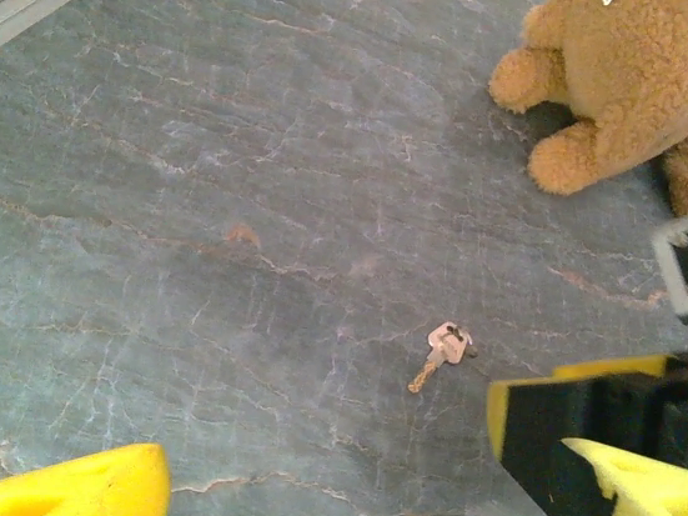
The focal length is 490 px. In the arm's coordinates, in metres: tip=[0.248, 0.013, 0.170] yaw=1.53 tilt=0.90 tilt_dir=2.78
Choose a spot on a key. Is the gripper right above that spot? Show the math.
Key: pixel (450, 340)
Where the gripper would land: (235, 479)
Offset right in the picture ≈ 0.122 m
Offset up in the picture ≈ 0.080 m
Picture right, in the arm's axes = (cos(yaw), sin(yaw)) = (cos(1.53), sin(1.53)) = (0.041, 0.999)
Picture up, in the arm's axes = (-sin(yaw), cos(yaw)) = (-0.999, 0.041)
Move = offset right * picture right + offset up * picture up = 0.122 * (0.041, 0.999) + 0.080 * (-0.999, 0.041) = (-0.075, 0.125) m
New position = tip + move = (0.248, 0.013) + (-0.075, 0.125) = (0.173, 0.138) m
Length of the move = sqrt((-0.075)^2 + 0.125^2) = 0.146 m
Lined up (within 0.02 m)? 0.146 >= 0.02, so no
